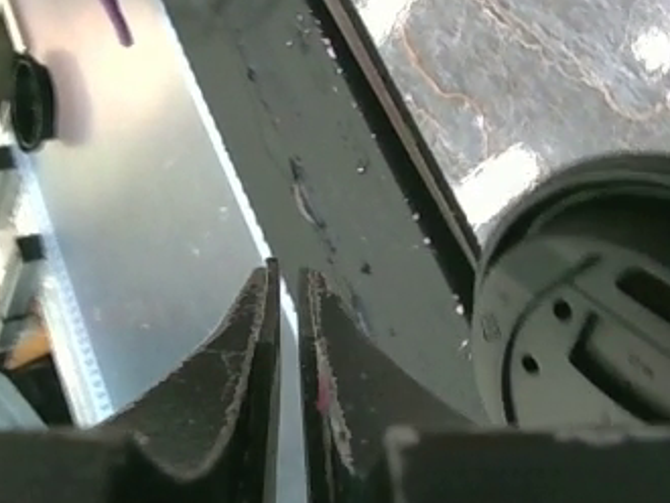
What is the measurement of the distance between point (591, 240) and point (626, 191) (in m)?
0.01

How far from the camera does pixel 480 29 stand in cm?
29.8

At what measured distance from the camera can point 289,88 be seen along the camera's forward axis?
15.83 inches

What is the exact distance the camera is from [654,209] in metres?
0.15

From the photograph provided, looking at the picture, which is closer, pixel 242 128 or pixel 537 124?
pixel 537 124

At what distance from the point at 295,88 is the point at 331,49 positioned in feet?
0.12

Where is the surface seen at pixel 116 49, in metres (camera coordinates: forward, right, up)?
(0.566, -0.161, 0.148)

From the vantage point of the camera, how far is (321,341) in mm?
105

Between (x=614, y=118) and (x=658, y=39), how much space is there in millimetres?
30

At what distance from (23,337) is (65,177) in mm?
341

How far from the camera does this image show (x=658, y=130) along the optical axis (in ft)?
0.83

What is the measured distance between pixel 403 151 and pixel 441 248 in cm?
4.6

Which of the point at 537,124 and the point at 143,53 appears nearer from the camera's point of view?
the point at 537,124

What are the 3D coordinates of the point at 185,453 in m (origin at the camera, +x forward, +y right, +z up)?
(0.070, -0.013, -0.017)

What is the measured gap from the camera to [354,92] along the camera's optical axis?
1.204 feet

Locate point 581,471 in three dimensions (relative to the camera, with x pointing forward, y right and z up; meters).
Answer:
(0.035, 0.010, -0.009)

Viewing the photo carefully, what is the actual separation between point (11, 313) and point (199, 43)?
1.807 ft

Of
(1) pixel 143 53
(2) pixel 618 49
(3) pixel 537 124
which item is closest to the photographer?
(2) pixel 618 49

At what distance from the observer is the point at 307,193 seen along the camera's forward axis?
41.0 cm

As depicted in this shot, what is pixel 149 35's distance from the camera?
518 millimetres

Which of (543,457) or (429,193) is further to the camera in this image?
(429,193)

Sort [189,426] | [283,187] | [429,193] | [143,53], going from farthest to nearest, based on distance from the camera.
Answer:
[143,53]
[283,187]
[429,193]
[189,426]

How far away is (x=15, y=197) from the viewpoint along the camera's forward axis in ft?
2.80
